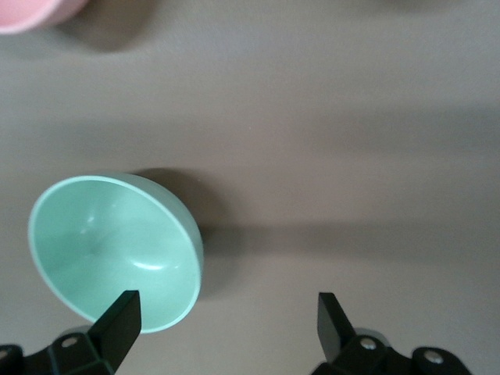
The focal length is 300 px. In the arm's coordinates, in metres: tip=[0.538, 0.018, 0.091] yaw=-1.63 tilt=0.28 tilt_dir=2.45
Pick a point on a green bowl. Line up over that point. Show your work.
Green bowl: pixel (108, 234)
Where the gripper would land: (256, 223)
Gap right in the picture ≈ -0.129 m
Gap up in the picture ≈ -0.014 m
Picture right, in the arm's axes = (cos(yaw), sin(yaw)) = (cos(-1.63), sin(-1.63)) = (-0.059, -0.998)
Picture up, in the arm's axes = (-sin(yaw), cos(yaw)) = (0.998, -0.059)
Move = gap right × picture right + gap up × picture up = -0.129 × (-0.059, -0.998) + (-0.014) × (0.998, -0.059) = (-0.006, 0.130) m
Target = tip + move = (0.538, 0.018) + (-0.006, 0.130) = (0.532, 0.148) m
Distance to move = √((-0.006)² + 0.130²) = 0.130 m
Lined up before the move (within 0.02 m)? 0.130 ≥ 0.02, so no
